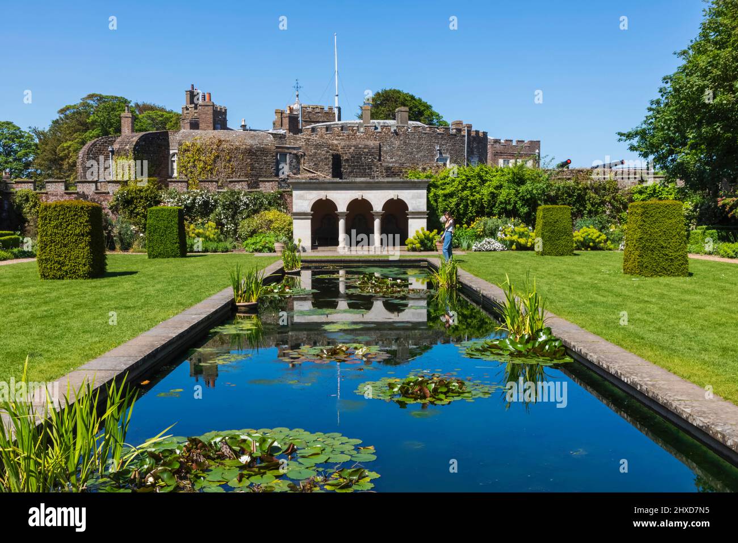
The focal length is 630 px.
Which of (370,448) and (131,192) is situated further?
(131,192)

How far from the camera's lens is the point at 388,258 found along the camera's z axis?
2020 centimetres

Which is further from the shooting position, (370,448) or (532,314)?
(532,314)

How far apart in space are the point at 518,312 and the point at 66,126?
59781mm

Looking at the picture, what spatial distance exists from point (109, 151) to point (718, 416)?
37.1m

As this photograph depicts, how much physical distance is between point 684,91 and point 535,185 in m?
7.09

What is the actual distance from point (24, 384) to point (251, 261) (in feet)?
49.4

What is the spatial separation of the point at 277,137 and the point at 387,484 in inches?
1390

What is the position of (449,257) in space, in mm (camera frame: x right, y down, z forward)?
(2130, -369, 16703)

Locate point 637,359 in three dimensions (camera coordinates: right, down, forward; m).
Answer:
(2.52, 0.83, 5.91)

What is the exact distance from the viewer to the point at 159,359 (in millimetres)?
6586

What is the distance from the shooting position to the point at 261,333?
8398 millimetres

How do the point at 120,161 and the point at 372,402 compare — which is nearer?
the point at 372,402

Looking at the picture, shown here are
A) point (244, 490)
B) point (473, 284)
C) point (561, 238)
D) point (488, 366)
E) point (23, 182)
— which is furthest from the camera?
point (23, 182)

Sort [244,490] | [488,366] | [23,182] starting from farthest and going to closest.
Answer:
[23,182], [488,366], [244,490]

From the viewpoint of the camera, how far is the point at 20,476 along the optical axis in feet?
10.9

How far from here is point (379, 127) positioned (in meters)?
38.6

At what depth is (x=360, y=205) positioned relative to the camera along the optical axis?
28188mm

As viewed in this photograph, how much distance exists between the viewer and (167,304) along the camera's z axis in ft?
32.6

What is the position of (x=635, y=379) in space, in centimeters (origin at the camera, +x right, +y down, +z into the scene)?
(224, 91, 529)

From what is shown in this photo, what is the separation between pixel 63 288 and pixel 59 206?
2640 millimetres

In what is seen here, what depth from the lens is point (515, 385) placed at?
596 centimetres

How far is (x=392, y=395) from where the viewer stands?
5539 millimetres
